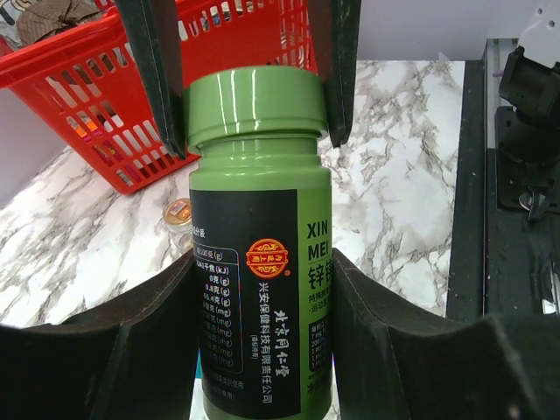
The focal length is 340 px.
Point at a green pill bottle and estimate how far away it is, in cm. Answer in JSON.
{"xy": [261, 205], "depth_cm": 9.8}
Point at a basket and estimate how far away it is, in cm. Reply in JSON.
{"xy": [76, 78], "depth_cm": 38.8}
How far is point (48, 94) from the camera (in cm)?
38.2
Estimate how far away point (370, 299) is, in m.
0.09
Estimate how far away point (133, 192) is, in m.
0.55
